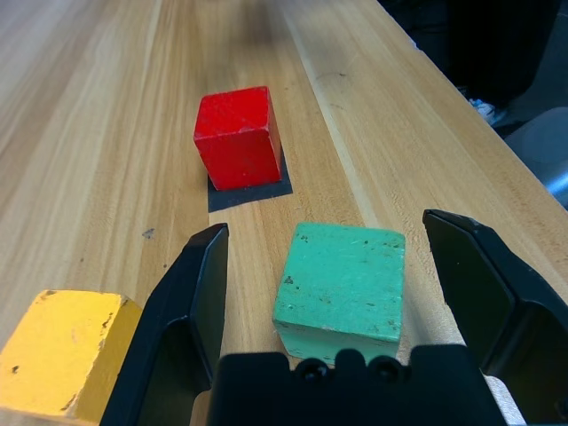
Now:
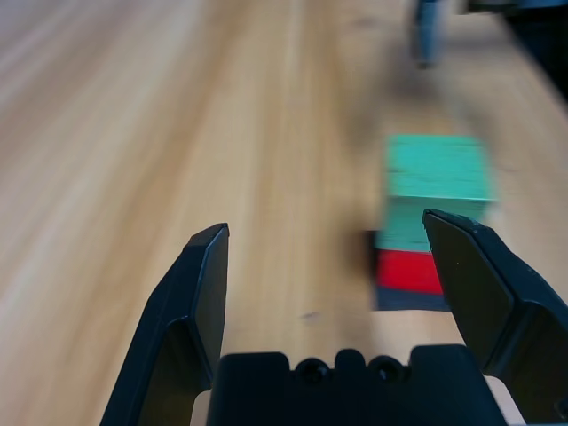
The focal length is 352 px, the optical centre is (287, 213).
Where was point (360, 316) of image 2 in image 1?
[197, 219]
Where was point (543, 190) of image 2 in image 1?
[370, 85]
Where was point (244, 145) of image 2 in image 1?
[101, 108]
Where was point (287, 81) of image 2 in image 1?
[147, 48]
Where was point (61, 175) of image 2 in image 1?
out of view
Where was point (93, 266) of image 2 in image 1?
out of view
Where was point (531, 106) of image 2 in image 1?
[365, 24]
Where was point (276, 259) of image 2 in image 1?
[123, 193]
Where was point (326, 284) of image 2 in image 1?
[168, 202]
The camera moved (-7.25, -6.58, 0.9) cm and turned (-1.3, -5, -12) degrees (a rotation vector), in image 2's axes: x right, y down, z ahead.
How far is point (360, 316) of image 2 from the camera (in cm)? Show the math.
Match in image 1: (197, 219)
Lens distortion: small
Without the rotation = (197, 219) rotated by (1.3, 5, 12) degrees = (230, 196)
Disparity in x = 230 - 360 = -130 px
Pixels from centre = 230 - 287 = -57 px
Depth = (focal length × move right - pixels from centre × move ahead) / disparity = (352 × (-7.25) - (-57) × 0.9) / (-130) = (-2552 - (-51.3)) / (-130) = -2500.7 / (-130) = 19.2 cm
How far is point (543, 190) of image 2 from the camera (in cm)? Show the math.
Match in image 1: (370, 85)
Lens distortion: small
Without the rotation = (370, 85) rotated by (1.3, 5, 12) degrees = (431, 96)
Disparity in x = 431 - 543 = -112 px
Pixels from centre = 431 - 287 = 144 px
Depth = (focal length × move right - pixels from centre × move ahead) / disparity = (352 × (-7.25) - 144 × 0.9) / (-112) = (-2552 - 129.6) / (-112) = -2681.6 / (-112) = 23.9 cm
